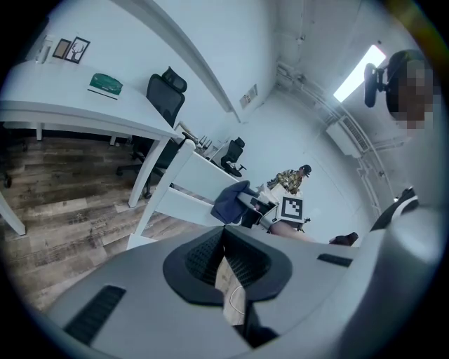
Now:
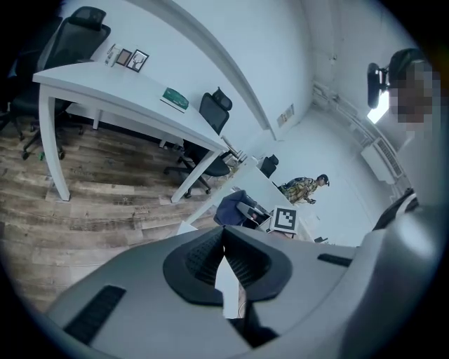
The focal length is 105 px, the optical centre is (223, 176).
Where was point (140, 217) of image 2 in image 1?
[98, 232]
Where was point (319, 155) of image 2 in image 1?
[284, 134]
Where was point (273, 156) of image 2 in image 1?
[238, 138]
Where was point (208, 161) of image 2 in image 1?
[155, 152]
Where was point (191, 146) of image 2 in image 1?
[140, 139]
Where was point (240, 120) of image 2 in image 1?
[200, 103]
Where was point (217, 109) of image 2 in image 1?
[170, 92]
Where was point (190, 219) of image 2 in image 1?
[139, 228]
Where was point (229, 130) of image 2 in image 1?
[187, 115]
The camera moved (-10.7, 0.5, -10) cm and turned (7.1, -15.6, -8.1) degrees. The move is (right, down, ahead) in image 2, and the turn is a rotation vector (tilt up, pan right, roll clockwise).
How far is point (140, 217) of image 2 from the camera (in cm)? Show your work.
Same point in image 1: (98, 232)
Lens distortion: too large to triangulate
Depth by eye ≈ 67.4 cm
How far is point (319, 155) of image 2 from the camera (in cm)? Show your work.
Same point in image 1: (284, 134)
Lens distortion: too large to triangulate
Depth by eye ≈ 208.5 cm
